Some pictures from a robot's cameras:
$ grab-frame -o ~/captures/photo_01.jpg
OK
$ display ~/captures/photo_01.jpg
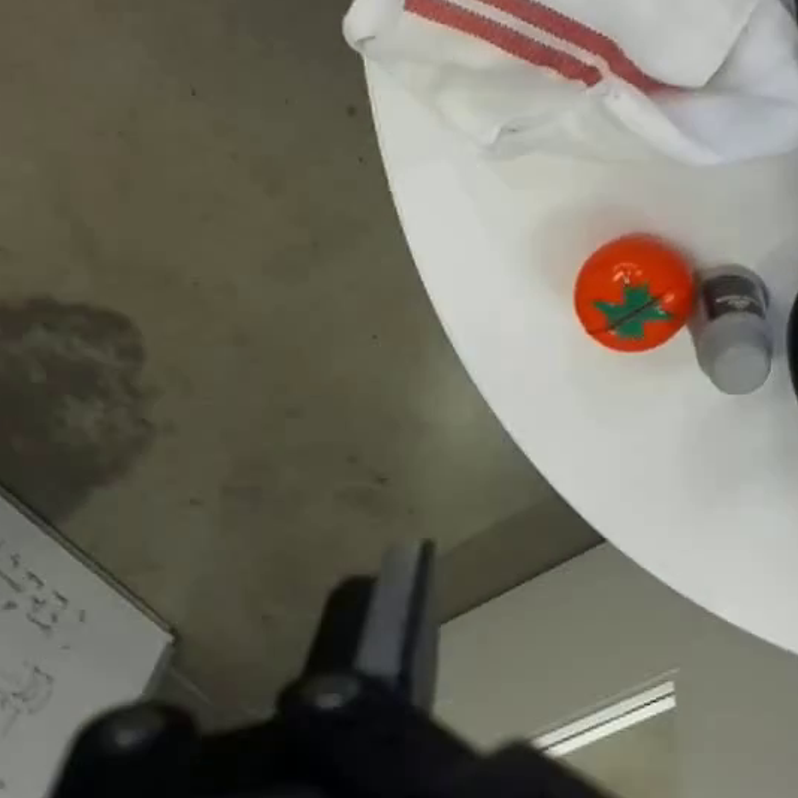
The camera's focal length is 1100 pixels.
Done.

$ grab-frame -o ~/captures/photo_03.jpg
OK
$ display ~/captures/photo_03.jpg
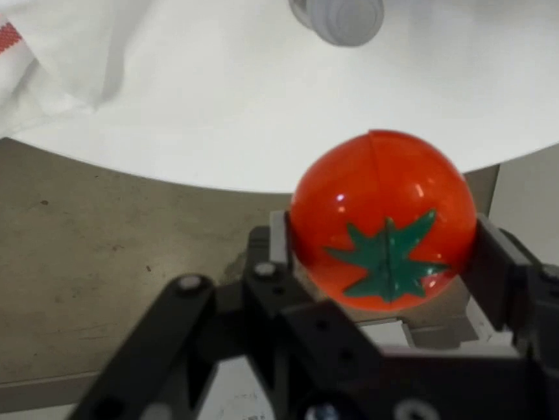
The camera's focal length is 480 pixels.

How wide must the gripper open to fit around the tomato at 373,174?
around 5.6 cm
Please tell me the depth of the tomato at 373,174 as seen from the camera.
around 13.9 cm
